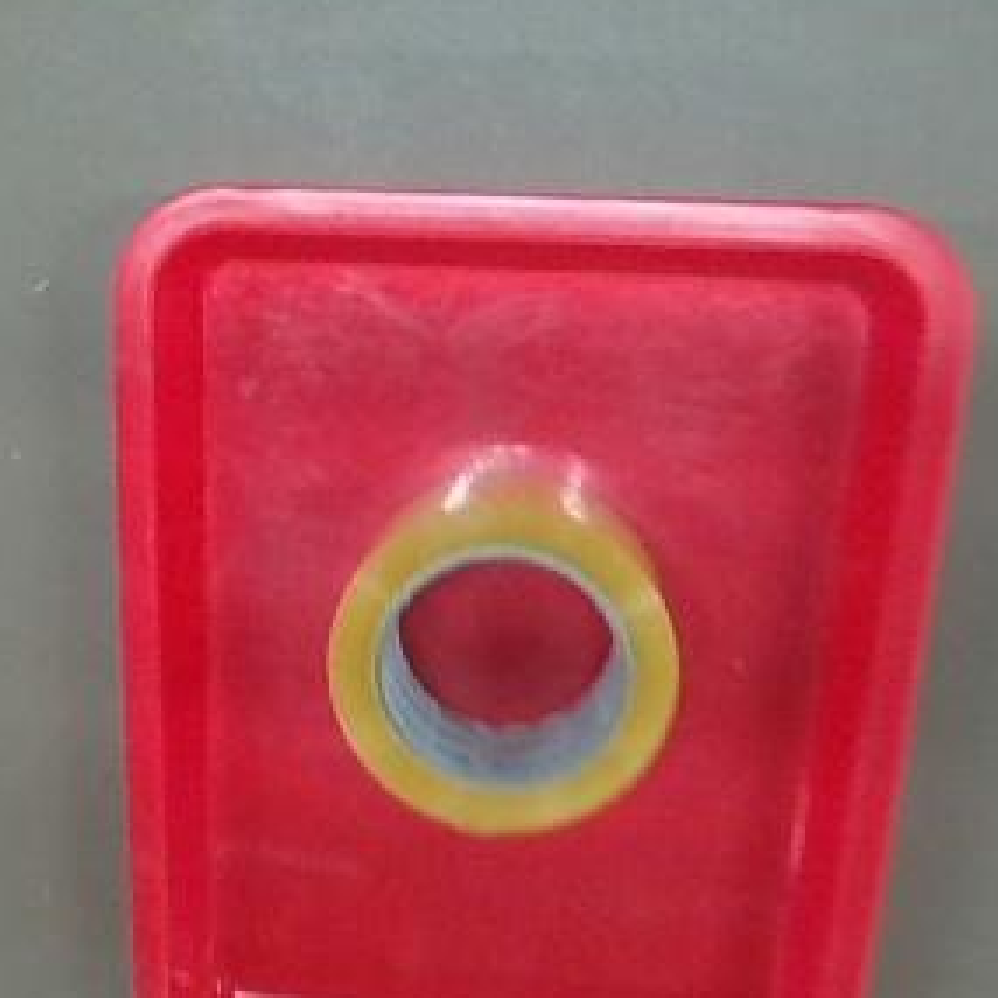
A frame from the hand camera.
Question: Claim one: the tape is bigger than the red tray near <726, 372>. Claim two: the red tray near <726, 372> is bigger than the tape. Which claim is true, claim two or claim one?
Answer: claim two

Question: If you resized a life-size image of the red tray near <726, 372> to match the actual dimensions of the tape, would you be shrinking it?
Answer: yes

